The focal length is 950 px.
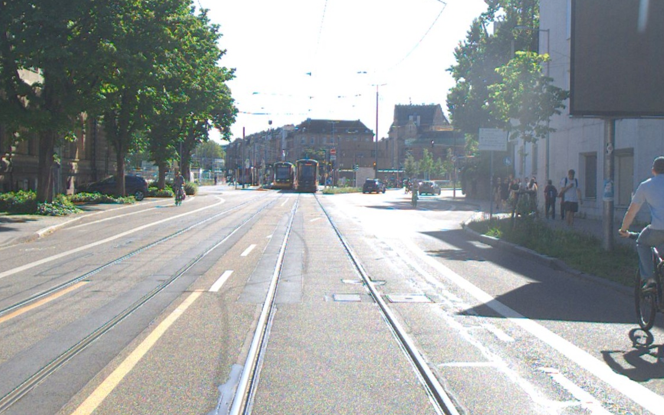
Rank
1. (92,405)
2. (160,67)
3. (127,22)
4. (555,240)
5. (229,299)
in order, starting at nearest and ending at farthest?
1. (92,405)
2. (229,299)
3. (555,240)
4. (127,22)
5. (160,67)

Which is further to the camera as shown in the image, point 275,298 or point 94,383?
point 275,298

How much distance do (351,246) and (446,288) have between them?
28.7 feet

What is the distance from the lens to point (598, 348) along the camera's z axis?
9.20 m

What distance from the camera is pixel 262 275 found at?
1560cm

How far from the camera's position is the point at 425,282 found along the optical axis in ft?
48.9

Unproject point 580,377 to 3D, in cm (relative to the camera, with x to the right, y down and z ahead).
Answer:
(198, 129, 759)

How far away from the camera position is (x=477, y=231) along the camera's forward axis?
29437 mm

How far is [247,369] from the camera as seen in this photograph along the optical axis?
774 centimetres

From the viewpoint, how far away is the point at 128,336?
9.33m

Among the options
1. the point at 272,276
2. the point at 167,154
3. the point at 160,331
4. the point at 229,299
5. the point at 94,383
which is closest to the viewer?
the point at 94,383

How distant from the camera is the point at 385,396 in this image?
6.96 meters

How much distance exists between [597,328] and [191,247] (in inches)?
488

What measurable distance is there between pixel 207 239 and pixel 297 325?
48.0ft

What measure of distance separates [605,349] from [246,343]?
345 centimetres

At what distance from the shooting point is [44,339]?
914 cm

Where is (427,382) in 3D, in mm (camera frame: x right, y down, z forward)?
(744, 1295, 7444)

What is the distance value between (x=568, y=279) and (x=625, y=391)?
31.7 ft

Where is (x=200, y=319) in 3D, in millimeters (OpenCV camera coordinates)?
(-1447, 1177, 10550)

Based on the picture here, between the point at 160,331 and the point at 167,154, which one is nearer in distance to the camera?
the point at 160,331

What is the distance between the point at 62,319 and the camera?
409 inches

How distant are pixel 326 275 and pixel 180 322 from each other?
571 centimetres

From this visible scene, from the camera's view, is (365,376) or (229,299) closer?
(365,376)
